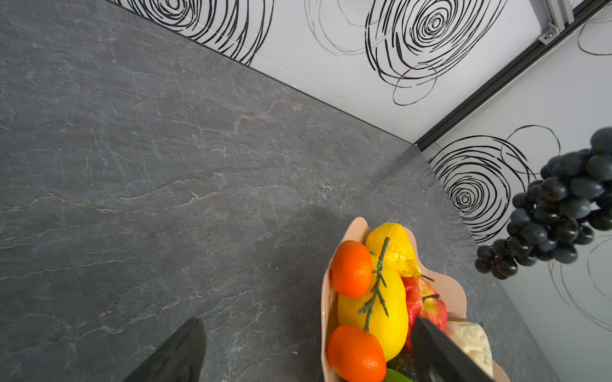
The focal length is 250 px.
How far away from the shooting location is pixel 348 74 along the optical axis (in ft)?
1.872

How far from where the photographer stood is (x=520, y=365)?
0.451 m

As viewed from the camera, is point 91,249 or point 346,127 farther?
point 346,127

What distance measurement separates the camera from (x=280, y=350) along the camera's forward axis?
0.733 ft

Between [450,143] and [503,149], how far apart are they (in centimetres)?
14.3

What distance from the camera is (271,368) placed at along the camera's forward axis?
0.212 m

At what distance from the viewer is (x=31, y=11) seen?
25.5 centimetres

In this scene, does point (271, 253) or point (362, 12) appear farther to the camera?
point (362, 12)

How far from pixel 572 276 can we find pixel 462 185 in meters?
0.299

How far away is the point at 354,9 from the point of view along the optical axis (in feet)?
1.529

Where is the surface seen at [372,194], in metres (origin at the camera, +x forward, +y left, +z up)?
(0.468, -0.124, -0.005)

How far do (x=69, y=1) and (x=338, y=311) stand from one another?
0.426 m

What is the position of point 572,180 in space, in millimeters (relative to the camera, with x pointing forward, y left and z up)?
(208, -224, 9)

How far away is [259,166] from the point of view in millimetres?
328

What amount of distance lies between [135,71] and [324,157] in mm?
280

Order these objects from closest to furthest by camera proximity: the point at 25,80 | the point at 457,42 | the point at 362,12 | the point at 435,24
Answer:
1. the point at 25,80
2. the point at 362,12
3. the point at 435,24
4. the point at 457,42

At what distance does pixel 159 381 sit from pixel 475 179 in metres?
0.849

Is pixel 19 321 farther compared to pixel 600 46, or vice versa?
pixel 600 46

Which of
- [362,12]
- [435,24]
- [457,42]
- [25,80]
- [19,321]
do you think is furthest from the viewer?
[457,42]

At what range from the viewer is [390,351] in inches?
8.32

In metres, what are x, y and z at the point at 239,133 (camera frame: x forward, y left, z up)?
(0.339, 0.089, 0.072)

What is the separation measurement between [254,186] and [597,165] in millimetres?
309

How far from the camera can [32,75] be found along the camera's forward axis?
0.731ft
